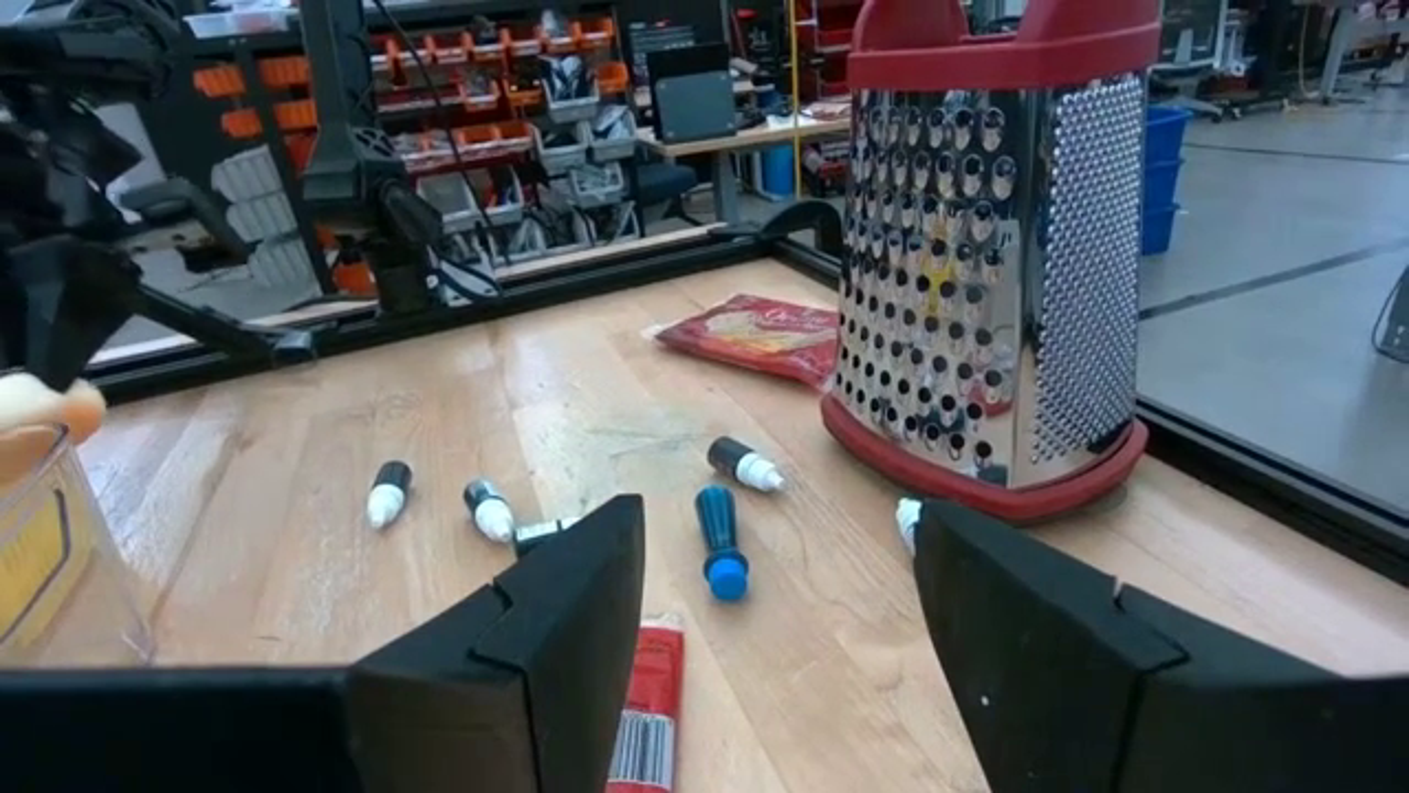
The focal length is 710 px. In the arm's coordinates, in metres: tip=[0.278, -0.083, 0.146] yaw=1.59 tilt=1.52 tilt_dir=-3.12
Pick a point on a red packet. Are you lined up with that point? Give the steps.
Red packet: pixel (760, 333)
Spot straight below the gripper: below the image
Error right in the image ≈ 0.016 m
Error up in the image ≈ 0.420 m
Image right, in the arm's axes = (cos(yaw), sin(yaw)) = (cos(1.59), sin(1.59)) = (-0.019, 1.000)
Image up, in the arm's axes = (-sin(yaw), cos(yaw)) = (-1.000, -0.019)
Move = error right × image right + error up × image up = 0.016 × (-0.019, 1.000) + 0.420 × (-1.000, -0.019) = (-0.420, 0.008) m
Target = tip + move = (0.278, -0.083) + (-0.420, 0.008) = (-0.142, -0.075) m
Length of the move = √((-0.420)² + 0.008²) = 0.420 m
Lined up (within 0.02 m)? 0.420 ≥ 0.02, so no
